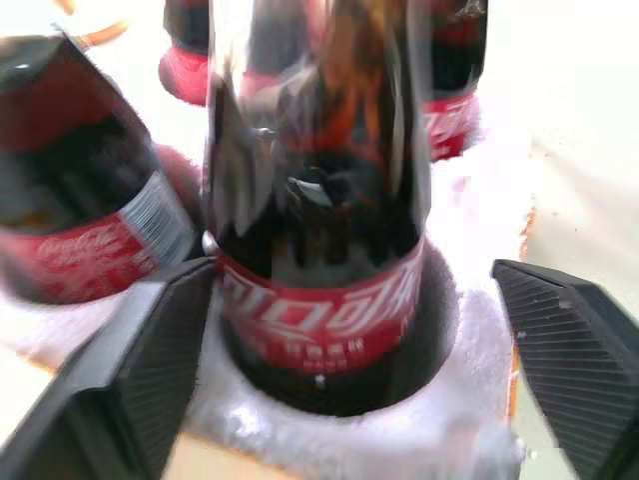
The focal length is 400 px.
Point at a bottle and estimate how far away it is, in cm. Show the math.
Pixel: (94, 217)
Edge pixels: (100, 73), (100, 297)
Apparent size = 297 − 73 = 224 px
True size ≈ 5.3 cm
Distance from the camera = focal length × true size / apparent size = 400 × 5.3 / 224 = 9.5 cm
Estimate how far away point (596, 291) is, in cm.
7.4
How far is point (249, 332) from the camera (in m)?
0.091
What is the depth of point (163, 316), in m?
0.068
